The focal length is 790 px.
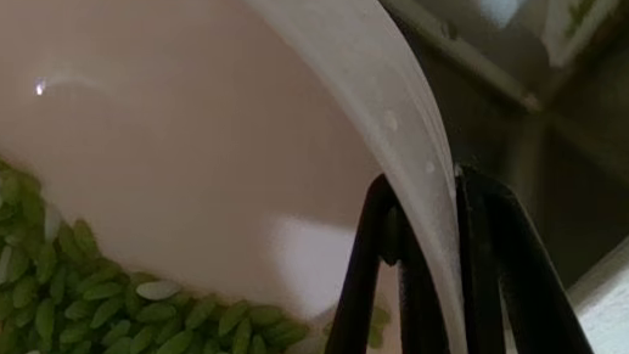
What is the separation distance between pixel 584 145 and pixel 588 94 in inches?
1.19

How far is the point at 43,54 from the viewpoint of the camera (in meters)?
0.18

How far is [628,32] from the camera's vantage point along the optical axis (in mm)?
429

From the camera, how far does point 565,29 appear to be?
1.431 feet

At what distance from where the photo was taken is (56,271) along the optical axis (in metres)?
0.19

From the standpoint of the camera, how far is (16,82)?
0.603ft

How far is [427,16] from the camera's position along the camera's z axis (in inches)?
17.30

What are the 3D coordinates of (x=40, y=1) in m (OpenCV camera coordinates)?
(-0.057, -0.036, 0.169)

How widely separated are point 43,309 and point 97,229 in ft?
0.07

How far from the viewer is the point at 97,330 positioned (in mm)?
182

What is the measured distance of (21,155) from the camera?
19.3 cm

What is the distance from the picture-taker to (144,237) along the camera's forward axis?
190 millimetres

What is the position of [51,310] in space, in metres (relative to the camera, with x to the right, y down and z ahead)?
(-0.061, 0.031, 0.185)

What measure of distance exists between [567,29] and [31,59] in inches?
13.11

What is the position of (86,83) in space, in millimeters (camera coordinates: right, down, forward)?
(-51, -21, 181)
